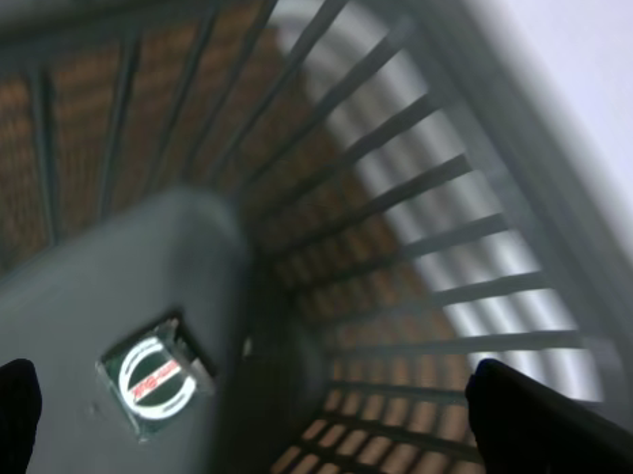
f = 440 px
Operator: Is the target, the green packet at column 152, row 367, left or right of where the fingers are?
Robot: My answer: left.
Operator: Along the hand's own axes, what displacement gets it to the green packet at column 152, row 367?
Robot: You'd move 0.075m to the left, 0.170m down and 0.185m forward.
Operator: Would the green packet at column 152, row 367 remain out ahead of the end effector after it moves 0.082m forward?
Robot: Yes.
